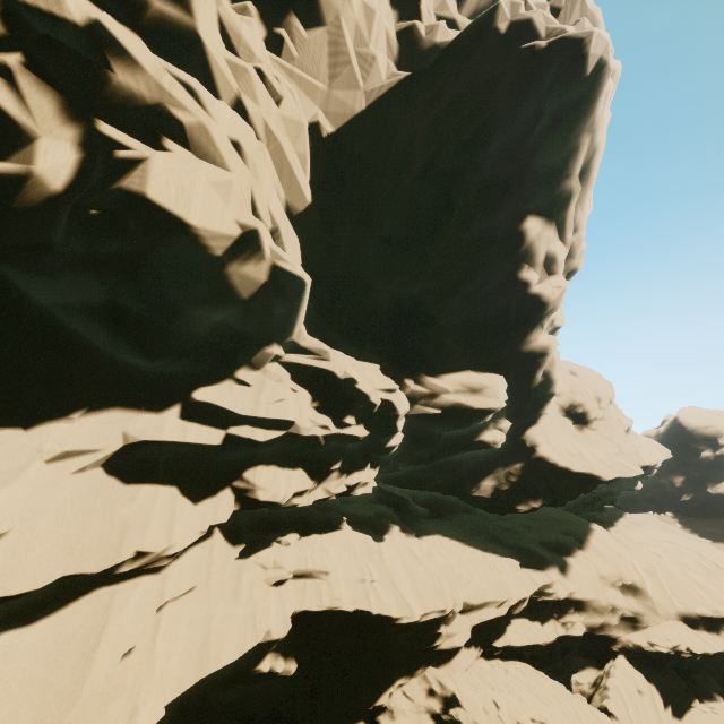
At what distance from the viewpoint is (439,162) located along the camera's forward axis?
1961 centimetres

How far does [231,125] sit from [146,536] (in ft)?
33.4

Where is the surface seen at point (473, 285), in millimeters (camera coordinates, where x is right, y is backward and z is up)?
(7036, -22859, 4822)

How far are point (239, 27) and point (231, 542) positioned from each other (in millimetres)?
16708

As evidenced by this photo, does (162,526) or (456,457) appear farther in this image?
(456,457)

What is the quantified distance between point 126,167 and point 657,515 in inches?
3422

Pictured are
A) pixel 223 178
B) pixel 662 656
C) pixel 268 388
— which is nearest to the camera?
pixel 223 178

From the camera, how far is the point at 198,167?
731cm

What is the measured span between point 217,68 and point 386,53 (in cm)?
1049

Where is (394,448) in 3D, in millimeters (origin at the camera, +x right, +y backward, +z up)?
(1695, -19031, -4550)

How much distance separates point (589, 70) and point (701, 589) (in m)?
31.4

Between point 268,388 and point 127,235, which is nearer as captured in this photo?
point 127,235

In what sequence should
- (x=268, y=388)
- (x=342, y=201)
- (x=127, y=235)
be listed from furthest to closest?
(x=342, y=201)
(x=268, y=388)
(x=127, y=235)

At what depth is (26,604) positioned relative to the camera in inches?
287

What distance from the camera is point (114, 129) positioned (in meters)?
6.95

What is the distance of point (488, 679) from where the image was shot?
1647 centimetres

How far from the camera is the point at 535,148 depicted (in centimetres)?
2070

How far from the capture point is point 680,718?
18.9 metres

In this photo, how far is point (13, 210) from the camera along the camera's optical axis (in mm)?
6480

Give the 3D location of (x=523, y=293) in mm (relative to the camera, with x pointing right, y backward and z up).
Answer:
(10569, -23734, 4487)

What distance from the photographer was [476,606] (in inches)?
690

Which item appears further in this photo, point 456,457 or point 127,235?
point 456,457

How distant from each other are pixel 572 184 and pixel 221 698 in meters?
31.6
